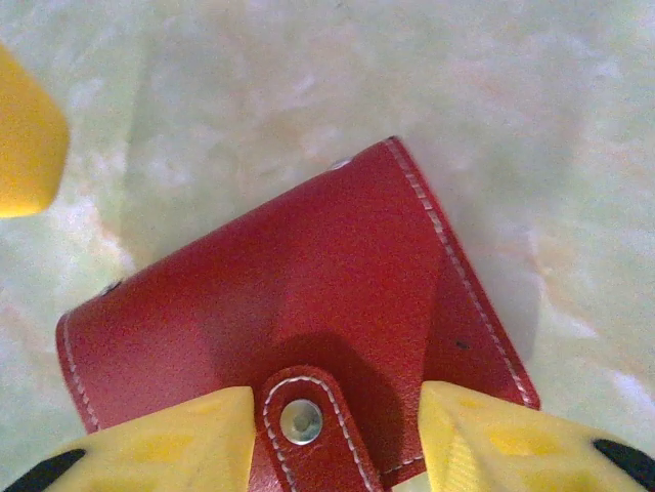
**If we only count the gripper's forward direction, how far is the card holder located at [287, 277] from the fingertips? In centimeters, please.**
1.7 cm.

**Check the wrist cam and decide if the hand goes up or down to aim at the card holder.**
Up.

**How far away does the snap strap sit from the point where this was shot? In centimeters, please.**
9.1 cm.

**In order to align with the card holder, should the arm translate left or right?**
Left.

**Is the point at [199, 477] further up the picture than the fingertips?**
No.

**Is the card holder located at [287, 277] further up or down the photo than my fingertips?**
Up.

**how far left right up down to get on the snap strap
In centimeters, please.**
0.8 cm left and 0.3 cm down.

